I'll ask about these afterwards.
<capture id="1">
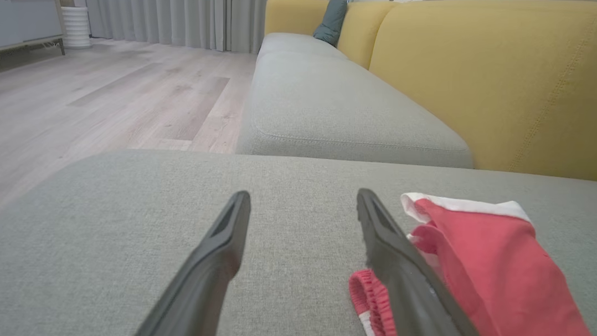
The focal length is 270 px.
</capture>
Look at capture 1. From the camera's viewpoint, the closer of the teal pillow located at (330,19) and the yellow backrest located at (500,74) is the yellow backrest.
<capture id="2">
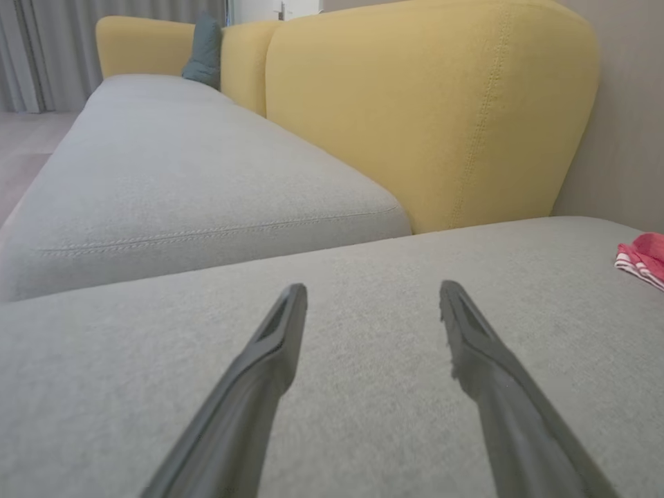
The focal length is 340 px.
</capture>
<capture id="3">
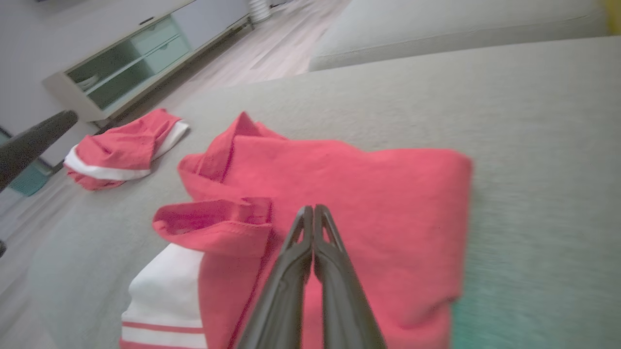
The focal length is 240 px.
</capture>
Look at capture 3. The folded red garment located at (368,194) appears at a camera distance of 0.13 meters.
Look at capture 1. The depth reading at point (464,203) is 0.19 meters.
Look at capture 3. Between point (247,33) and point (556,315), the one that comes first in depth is point (556,315).
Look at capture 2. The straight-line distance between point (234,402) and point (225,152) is 0.61 meters.
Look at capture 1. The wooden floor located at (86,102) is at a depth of 1.45 meters.
